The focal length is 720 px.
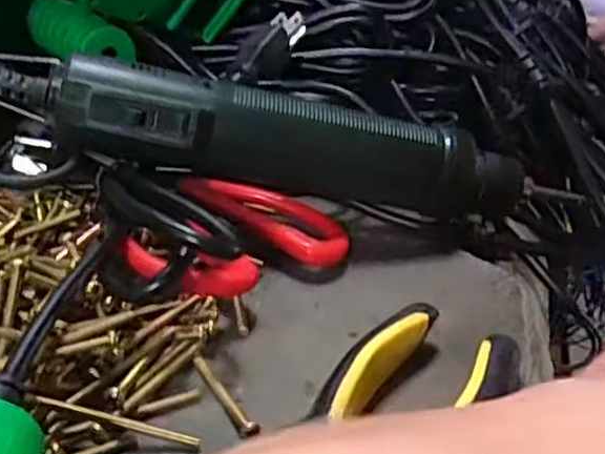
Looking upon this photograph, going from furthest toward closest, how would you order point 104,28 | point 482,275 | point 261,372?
point 104,28, point 482,275, point 261,372

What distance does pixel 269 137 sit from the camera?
0.312 metres

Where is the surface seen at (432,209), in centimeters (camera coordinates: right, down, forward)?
(6.0, -0.8, 33.8)

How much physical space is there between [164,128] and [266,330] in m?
0.092

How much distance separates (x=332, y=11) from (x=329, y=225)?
0.157 meters

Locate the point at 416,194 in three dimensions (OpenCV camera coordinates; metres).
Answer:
(0.052, -0.015, 0.334)

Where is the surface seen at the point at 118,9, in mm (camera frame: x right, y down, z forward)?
(-94, -110, 361)

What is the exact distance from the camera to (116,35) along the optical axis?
1.227 ft

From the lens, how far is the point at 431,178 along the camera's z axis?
1.082 feet

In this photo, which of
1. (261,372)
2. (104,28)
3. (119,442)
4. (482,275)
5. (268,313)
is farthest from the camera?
(104,28)

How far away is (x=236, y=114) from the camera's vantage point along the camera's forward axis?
0.994ft

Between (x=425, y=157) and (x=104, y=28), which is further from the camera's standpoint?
(x=104, y=28)

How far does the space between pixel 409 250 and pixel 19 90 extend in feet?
0.610

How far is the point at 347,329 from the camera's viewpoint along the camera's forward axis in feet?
0.925

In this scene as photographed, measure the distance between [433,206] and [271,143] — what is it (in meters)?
0.082

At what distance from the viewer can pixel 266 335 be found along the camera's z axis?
0.276 meters

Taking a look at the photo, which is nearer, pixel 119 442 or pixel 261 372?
pixel 119 442

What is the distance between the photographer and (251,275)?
27.6 centimetres

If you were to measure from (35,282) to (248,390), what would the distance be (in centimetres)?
8.1

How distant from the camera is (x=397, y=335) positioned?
0.247 metres

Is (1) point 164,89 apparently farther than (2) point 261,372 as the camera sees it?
Yes

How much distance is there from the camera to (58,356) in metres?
0.219

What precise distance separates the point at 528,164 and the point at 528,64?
8.6 centimetres
